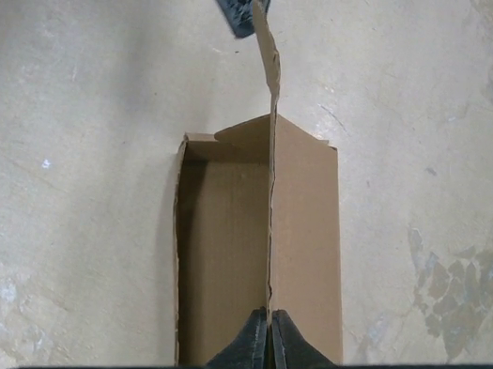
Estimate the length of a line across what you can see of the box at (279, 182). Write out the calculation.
Actual span: about 10.9 cm
Opposite edges: (177, 183), (337, 182)
Span in pixels = sqrt((337 - 177)^2 + (183 - 182)^2) = 160 px
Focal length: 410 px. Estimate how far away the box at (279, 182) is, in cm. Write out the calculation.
Depth = focal length * actual span / span in pixels = 410 * 10.9 / 160 = 27.9 cm
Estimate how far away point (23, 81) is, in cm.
25.1
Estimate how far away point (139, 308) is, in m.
0.266
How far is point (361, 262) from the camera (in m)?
0.319
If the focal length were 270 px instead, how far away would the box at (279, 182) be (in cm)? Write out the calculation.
Depth = focal length * actual span / span in pixels = 270 * 10.9 / 160 = 18.4 cm
